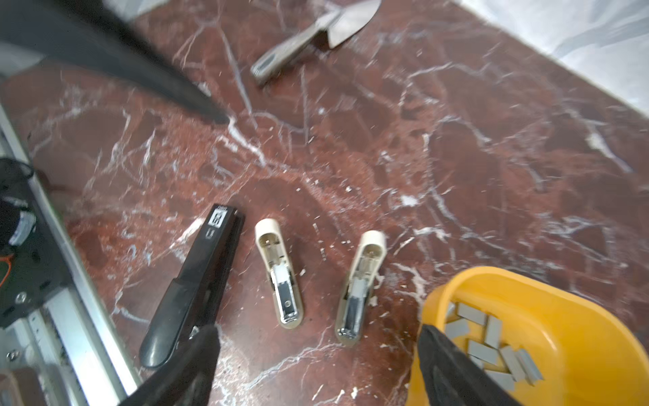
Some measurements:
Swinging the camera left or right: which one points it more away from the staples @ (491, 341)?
left
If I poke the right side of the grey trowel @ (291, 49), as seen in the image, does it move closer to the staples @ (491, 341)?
no
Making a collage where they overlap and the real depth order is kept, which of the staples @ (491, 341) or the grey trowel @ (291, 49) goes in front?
the staples
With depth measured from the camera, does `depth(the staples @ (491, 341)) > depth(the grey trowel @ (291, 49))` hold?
no
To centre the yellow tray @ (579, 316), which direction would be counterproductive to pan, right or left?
left
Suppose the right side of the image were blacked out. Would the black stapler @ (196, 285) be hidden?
no
